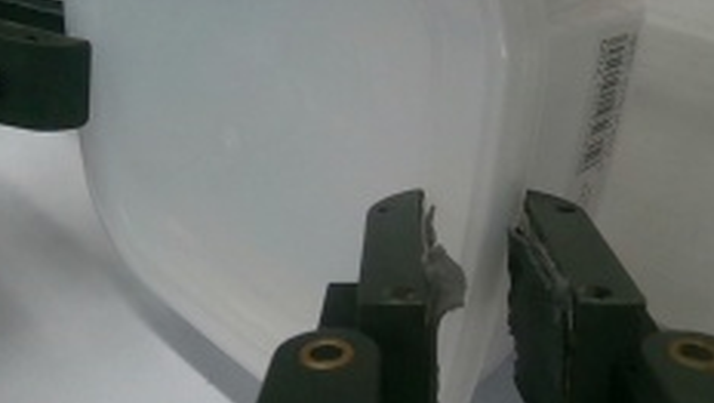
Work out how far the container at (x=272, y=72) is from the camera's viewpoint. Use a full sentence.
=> Seen from the camera, the container at (x=272, y=72) lies at a depth of 13.0cm.
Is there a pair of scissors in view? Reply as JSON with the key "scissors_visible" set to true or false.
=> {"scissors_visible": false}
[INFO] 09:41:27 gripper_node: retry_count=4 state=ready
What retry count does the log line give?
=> 4 retries
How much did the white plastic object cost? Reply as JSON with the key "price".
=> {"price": "can't tell from the photo"}
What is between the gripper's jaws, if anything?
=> The edge of a whitish plastic container
